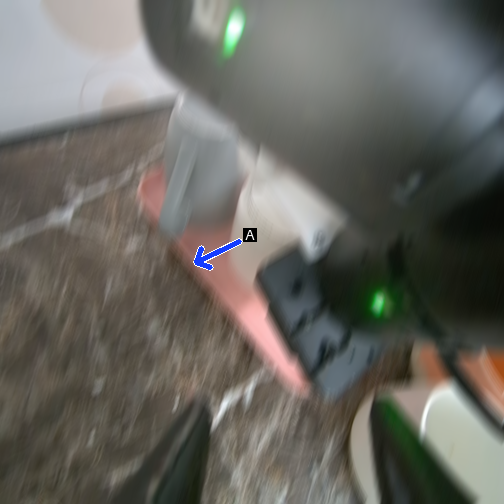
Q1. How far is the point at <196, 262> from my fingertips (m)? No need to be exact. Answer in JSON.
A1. {"result_m": 0.21}

